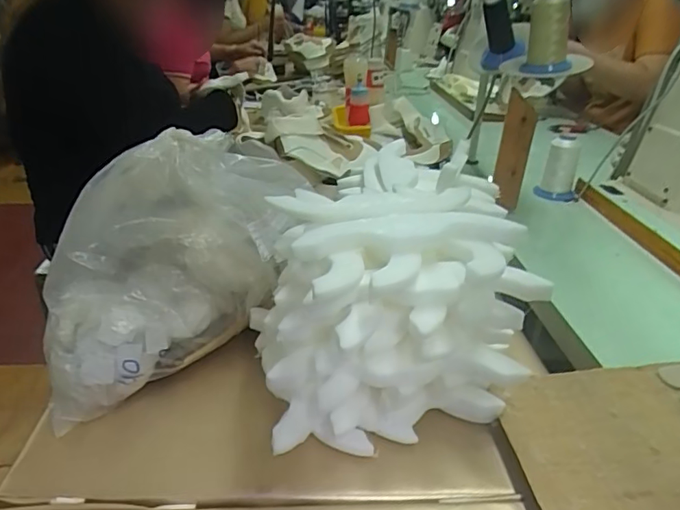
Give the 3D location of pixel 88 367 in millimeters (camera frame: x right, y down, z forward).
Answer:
(-240, 107, 482)

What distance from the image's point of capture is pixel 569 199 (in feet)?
2.997

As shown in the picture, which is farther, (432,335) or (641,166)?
(641,166)

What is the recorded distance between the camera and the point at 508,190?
2.811 ft

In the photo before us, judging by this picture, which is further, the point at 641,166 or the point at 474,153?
the point at 474,153

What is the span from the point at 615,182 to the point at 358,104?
22.53 inches

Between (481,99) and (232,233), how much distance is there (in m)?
0.686

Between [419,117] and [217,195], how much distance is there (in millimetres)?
702

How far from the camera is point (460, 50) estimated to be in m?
1.617

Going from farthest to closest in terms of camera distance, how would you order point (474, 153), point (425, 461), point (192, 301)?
point (474, 153), point (192, 301), point (425, 461)

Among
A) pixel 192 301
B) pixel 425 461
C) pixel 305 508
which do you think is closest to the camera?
pixel 305 508

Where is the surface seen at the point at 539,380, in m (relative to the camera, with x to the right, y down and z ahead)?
(0.196, 0.124, 0.533)

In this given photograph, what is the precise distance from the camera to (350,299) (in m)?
0.434

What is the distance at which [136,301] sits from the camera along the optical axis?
1.663 feet

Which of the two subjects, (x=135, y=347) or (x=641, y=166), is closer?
(x=135, y=347)

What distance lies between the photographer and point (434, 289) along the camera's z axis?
0.446 m

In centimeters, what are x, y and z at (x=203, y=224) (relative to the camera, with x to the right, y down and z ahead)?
(-13.8, -3.1, 51.8)

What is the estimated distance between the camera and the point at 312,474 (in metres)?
0.455

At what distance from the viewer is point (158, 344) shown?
0.511 meters

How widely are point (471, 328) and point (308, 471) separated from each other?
0.619 feet

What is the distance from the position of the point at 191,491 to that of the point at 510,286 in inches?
12.66

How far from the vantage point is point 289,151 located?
79.9 centimetres

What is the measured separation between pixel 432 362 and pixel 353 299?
0.281ft
